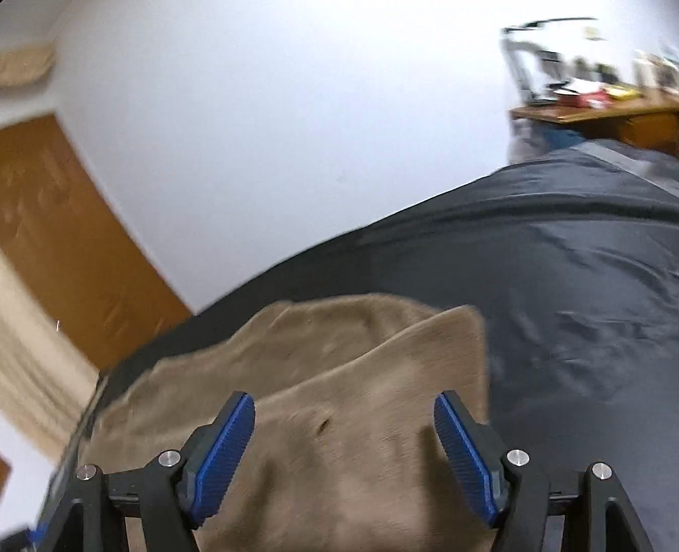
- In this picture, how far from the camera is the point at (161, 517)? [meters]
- Maybe 0.046 m.
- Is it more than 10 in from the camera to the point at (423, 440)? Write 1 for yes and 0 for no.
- 0
